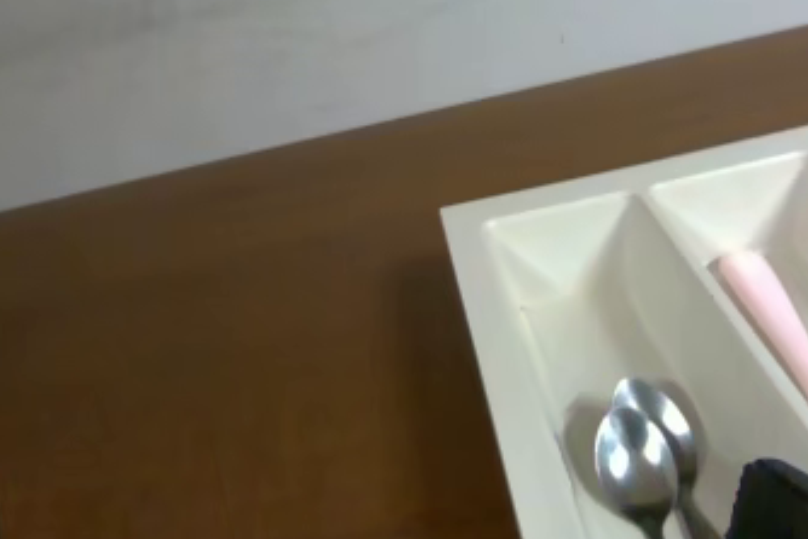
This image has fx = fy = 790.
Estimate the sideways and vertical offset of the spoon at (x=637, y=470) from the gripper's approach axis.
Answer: right 94 millimeters, then down 122 millimeters
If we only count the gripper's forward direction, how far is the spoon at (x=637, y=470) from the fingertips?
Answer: 137 millimeters
